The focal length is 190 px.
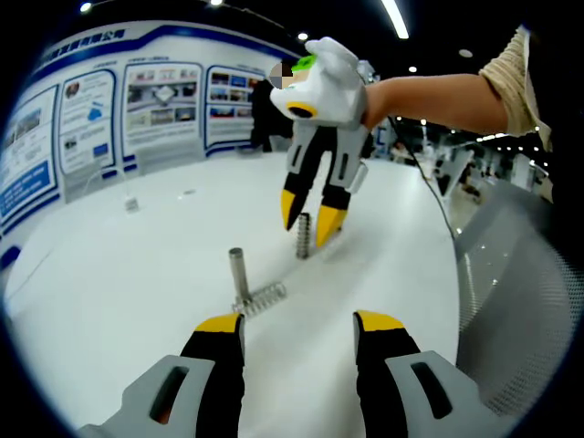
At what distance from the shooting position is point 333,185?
0.185 m

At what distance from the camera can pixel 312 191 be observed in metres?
0.508

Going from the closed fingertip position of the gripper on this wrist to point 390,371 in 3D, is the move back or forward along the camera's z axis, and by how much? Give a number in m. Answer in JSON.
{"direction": "back", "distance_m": 0.071}

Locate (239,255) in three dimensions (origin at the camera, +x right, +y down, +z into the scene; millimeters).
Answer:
(-43, 24, 145)

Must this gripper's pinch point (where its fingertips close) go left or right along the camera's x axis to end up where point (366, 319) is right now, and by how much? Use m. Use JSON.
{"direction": "right", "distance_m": 0.034}

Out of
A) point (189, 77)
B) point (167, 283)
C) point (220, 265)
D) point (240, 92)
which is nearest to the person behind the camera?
point (167, 283)

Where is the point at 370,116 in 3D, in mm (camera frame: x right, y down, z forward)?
(78, -111, 166)

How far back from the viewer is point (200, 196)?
44.0 cm

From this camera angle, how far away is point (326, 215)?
0.636 ft

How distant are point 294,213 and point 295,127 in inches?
3.97

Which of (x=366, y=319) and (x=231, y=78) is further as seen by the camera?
(x=231, y=78)

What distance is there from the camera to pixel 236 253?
14.4 cm

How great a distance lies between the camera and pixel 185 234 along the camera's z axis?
27.3cm

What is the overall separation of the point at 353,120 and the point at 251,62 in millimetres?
2851

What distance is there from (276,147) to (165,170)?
871mm

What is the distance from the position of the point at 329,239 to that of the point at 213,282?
0.173 m

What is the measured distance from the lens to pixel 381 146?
370.4 cm

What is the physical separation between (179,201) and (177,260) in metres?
0.254

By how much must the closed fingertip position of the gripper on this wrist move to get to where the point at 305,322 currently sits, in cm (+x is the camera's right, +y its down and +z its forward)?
(0.5, 2.8, 3.9)

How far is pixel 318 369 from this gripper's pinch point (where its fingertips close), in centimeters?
5.1

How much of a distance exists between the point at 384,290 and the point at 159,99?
91.84 inches

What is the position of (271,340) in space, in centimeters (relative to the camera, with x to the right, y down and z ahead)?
(-1.9, 9.5, 13.6)

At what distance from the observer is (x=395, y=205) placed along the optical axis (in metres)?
0.447

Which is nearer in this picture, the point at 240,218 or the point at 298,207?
the point at 298,207

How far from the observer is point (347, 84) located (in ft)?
0.410

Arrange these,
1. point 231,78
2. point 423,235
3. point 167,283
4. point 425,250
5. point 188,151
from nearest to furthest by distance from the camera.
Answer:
1. point 167,283
2. point 425,250
3. point 423,235
4. point 188,151
5. point 231,78

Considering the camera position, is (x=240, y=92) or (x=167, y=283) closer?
(x=167, y=283)
